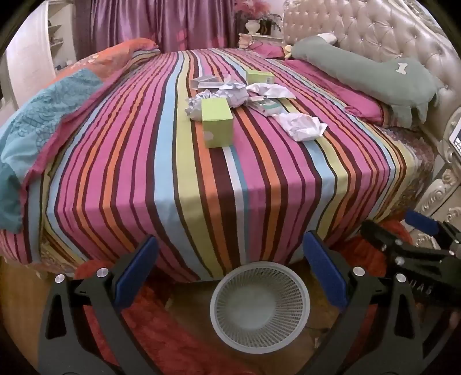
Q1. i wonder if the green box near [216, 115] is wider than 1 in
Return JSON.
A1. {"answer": true}

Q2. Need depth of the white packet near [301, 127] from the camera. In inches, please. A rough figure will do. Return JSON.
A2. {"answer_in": 12}

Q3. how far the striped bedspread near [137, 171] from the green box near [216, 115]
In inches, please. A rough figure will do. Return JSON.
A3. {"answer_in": 6}

